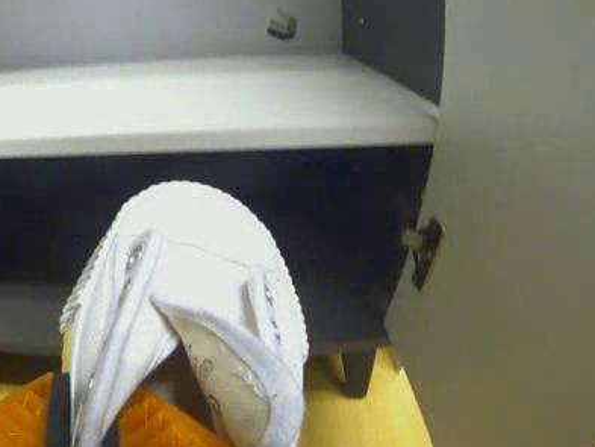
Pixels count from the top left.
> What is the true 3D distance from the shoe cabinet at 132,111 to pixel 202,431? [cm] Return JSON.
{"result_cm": 28.9}
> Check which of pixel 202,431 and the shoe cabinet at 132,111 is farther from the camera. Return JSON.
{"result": "shoe cabinet at 132,111"}
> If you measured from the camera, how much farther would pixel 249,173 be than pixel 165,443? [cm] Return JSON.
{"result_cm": 52.3}
